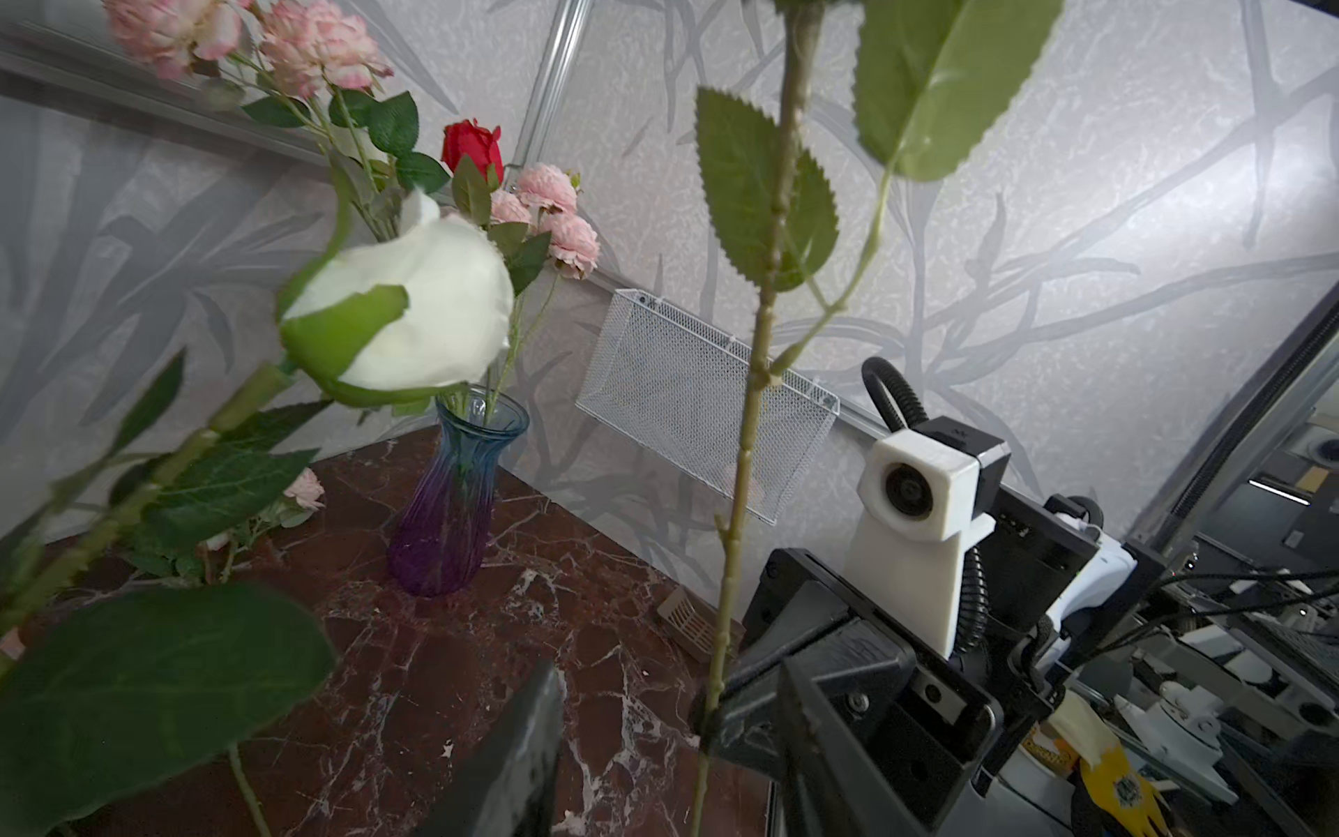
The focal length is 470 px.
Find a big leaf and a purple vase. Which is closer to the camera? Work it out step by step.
Big leaf: pixel (164, 672), depth ≈ 8.8 cm
Purple vase: pixel (439, 542), depth ≈ 53.4 cm
Comparison: 8.8 < 53.4
Closer: big leaf
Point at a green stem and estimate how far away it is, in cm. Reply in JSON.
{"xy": [267, 381], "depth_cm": 12.0}
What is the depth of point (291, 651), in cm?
9.2
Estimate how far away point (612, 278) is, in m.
0.769
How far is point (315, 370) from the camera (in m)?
0.117
